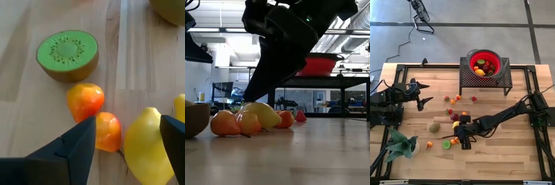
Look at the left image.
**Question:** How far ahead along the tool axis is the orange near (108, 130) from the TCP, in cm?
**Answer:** 1.4 cm.

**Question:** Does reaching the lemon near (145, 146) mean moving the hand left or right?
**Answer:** Right.

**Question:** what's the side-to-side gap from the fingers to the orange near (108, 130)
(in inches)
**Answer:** Left 0.6 in.

